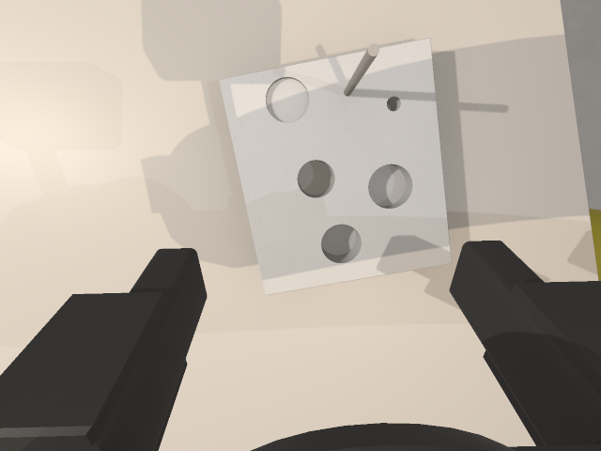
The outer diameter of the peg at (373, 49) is 5 millimeters.
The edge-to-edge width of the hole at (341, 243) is 26 millimeters.
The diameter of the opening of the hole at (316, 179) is 23 millimeters.
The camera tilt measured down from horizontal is 79°.
